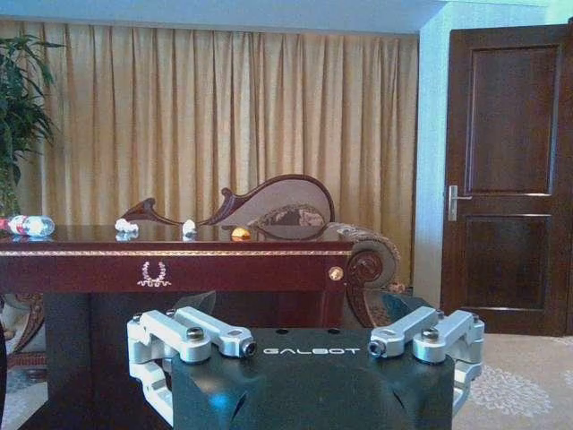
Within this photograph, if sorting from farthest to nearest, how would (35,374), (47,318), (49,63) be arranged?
(49,63), (35,374), (47,318)

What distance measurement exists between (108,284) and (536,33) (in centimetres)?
278.4

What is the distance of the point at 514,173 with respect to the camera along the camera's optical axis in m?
2.279

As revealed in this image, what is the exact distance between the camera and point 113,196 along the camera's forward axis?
10.110 ft

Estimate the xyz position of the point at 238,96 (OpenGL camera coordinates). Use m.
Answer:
(-0.388, 1.065, -3.079)

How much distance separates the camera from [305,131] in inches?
125.91

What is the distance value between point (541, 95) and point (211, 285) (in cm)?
242.0

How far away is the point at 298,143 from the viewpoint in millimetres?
3166

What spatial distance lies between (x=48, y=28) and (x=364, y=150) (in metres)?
2.918

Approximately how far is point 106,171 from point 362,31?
2532 millimetres

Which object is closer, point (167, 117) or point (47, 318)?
point (47, 318)

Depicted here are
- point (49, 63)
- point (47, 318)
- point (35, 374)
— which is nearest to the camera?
point (47, 318)

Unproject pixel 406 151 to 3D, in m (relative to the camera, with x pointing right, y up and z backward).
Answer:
(1.164, 0.615, -3.281)

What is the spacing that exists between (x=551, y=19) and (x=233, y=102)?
2.419m

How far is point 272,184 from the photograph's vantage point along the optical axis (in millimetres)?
2630

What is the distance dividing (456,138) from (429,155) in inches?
12.72

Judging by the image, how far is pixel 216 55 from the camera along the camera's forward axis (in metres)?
3.060

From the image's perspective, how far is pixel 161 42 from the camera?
3.017 meters

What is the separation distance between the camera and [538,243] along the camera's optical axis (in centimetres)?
228.6

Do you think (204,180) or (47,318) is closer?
(47,318)

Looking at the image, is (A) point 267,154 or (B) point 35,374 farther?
(A) point 267,154

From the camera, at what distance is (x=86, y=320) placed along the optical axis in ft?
4.627

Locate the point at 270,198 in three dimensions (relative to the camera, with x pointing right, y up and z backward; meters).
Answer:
(-0.088, 0.140, -2.605)
